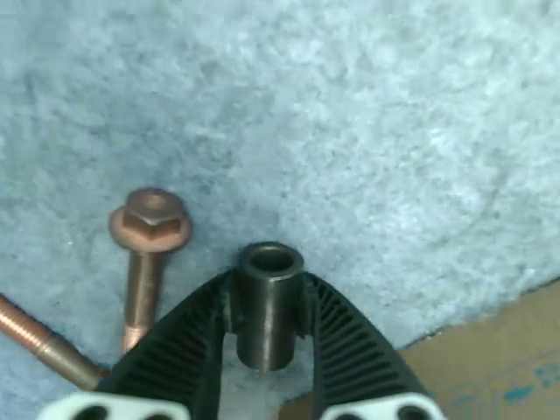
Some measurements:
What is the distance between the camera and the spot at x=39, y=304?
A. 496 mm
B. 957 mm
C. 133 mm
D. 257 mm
C

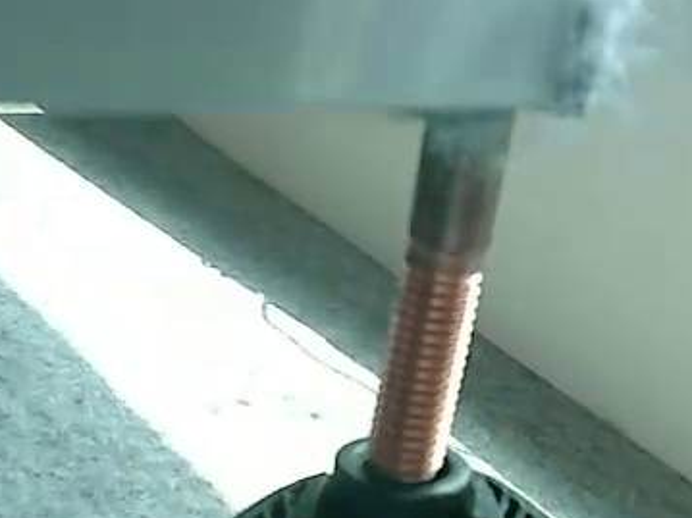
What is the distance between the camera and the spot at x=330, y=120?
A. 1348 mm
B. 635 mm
B

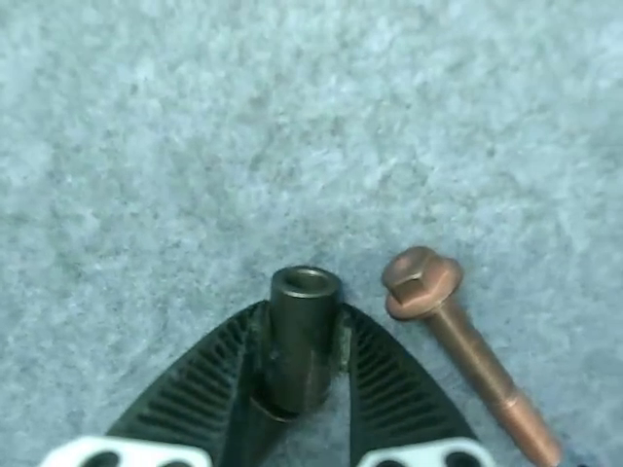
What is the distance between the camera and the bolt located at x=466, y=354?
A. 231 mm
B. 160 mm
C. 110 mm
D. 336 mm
C

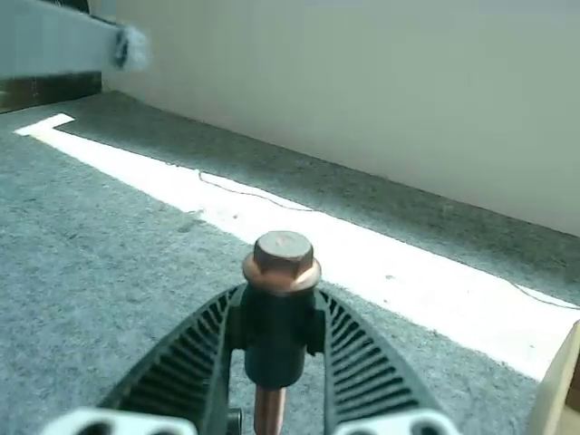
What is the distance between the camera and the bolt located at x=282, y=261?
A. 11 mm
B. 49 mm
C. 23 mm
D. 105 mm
D

